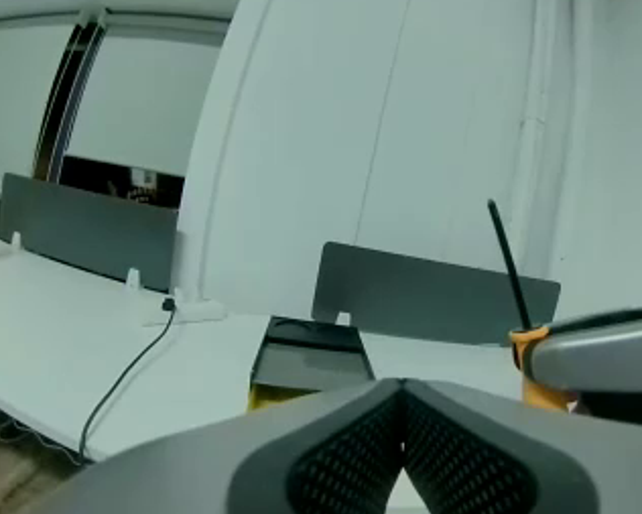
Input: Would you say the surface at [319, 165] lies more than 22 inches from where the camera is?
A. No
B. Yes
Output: B
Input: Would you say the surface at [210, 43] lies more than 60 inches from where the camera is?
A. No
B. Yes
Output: A
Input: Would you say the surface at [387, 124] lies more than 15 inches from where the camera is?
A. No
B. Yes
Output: B
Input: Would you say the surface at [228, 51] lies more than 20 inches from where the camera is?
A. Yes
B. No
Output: A
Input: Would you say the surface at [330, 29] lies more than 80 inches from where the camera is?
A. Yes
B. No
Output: B
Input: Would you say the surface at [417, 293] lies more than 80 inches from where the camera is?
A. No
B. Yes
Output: A
